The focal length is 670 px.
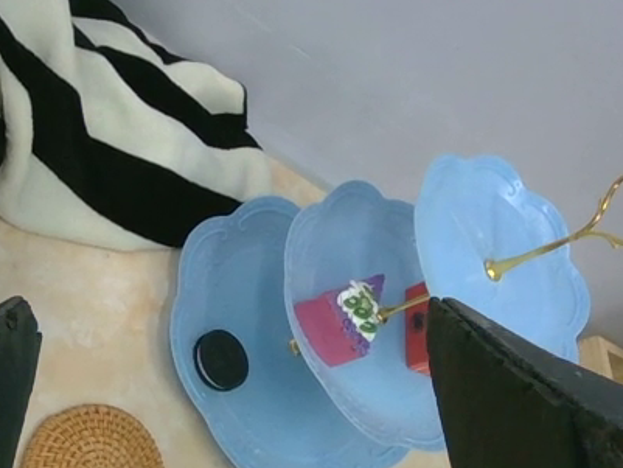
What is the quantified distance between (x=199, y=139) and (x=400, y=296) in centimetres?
20.7

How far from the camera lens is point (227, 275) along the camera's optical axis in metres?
0.551

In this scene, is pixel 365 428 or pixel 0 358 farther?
pixel 365 428

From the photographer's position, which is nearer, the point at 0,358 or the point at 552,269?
the point at 0,358

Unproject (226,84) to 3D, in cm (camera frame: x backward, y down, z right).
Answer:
(-61.3, -13.8, -8.0)

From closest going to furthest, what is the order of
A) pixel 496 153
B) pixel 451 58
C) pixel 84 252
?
1. pixel 84 252
2. pixel 451 58
3. pixel 496 153

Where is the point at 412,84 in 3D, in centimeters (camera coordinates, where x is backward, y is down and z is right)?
(-63.9, -13.9, 9.2)

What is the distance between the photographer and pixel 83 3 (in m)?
0.534

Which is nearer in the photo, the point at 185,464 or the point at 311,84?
the point at 185,464

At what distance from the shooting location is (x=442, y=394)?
142 millimetres

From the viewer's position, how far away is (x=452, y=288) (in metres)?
0.407

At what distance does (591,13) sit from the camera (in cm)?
57.0

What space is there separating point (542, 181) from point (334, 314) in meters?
0.382

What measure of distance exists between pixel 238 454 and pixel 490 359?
0.404 meters

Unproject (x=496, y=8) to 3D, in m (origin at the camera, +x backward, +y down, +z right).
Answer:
(-0.571, -0.186, 0.150)

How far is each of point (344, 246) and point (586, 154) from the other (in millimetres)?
319

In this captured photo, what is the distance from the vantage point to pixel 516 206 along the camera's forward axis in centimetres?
47.2

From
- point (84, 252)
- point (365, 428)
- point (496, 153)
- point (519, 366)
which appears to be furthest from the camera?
point (496, 153)

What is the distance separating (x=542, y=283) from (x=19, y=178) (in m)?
0.350

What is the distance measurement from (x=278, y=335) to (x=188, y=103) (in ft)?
0.687

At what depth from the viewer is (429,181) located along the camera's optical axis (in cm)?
41.9

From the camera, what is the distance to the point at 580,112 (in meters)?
0.649

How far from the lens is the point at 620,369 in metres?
0.883
